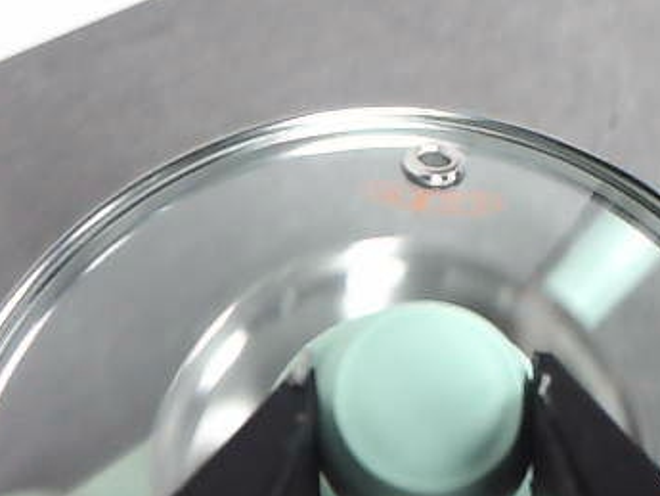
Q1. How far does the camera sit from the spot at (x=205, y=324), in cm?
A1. 17.9 centimeters

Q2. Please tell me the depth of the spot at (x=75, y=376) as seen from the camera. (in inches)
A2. 6.6 inches

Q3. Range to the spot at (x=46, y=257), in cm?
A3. 17.1 centimeters

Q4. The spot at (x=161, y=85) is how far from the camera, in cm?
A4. 56.8 centimeters

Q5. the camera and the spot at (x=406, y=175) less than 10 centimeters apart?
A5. nope

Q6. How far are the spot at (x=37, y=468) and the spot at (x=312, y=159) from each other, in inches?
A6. 3.0 inches

